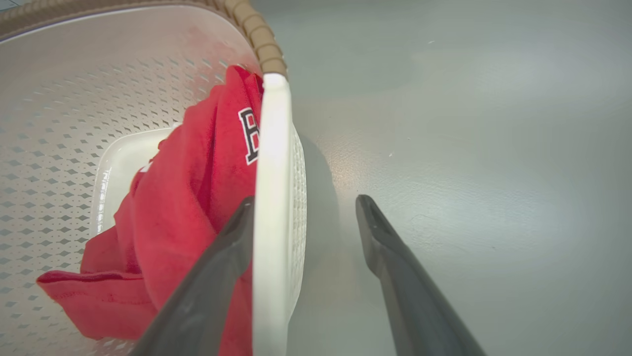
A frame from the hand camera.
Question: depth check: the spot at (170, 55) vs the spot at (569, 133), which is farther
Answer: The spot at (569, 133)

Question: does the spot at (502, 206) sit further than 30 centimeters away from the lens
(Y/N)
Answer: N

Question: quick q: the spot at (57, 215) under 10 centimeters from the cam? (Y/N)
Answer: N

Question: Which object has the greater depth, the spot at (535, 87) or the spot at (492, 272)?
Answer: The spot at (535, 87)

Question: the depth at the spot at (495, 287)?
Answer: 19.2 centimeters

